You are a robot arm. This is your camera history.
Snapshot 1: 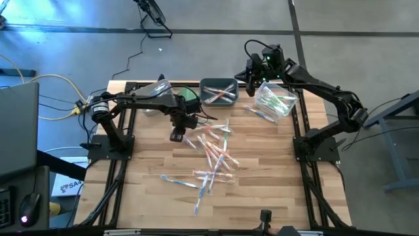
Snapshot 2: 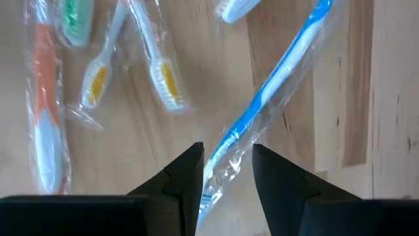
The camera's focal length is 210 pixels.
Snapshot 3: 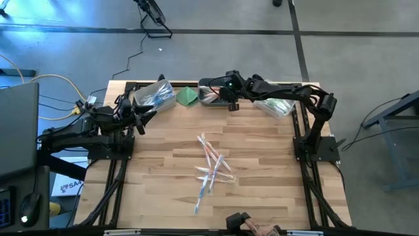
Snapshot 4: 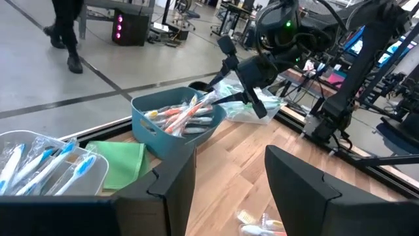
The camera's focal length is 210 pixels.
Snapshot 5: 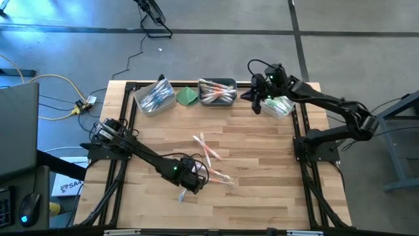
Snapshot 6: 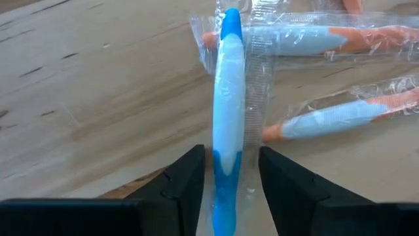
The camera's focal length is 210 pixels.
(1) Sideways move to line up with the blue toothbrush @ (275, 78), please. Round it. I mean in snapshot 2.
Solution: Right: 3 centimetres
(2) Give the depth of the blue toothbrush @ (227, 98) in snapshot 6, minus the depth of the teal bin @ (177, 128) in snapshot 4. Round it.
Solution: -37 centimetres
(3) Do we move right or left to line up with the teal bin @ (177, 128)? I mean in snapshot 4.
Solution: Left
